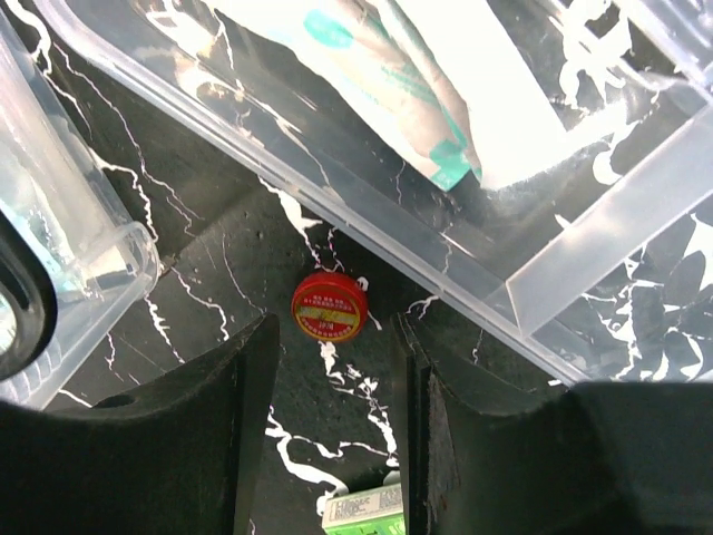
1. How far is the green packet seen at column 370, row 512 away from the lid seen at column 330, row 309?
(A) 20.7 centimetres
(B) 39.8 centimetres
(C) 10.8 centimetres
(C)
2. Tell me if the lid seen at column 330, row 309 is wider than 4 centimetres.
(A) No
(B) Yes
(A)
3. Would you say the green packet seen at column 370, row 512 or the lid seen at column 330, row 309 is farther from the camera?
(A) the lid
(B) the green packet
(B)
